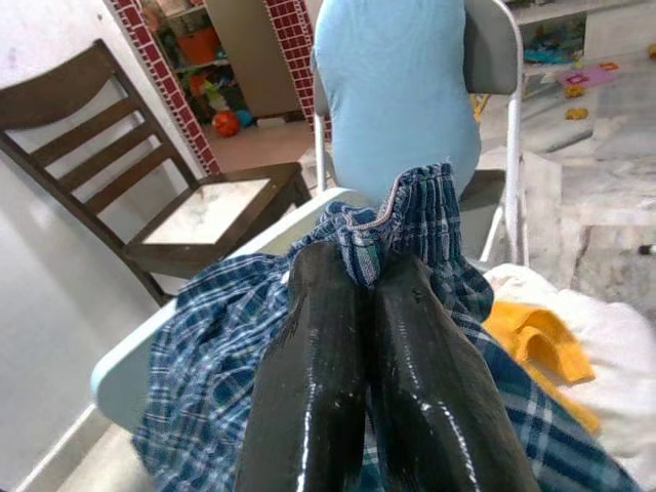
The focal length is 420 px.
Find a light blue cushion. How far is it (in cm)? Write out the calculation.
Location: (391, 55)
Endpoints: (330, 105), (465, 89)
Size in pixels = √((465 - 330)² + (105 - 89)²) = 136 px
Actual size ≈ 26.7 cm
Distance from the camera = focal length · actual size / size in pixels = 420 · 26.7 / 136 = 82.5 cm
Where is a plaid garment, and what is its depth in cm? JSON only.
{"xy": [208, 351], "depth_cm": 29.6}
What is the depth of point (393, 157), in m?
0.798
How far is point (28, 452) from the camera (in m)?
1.015
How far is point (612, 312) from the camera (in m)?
0.341
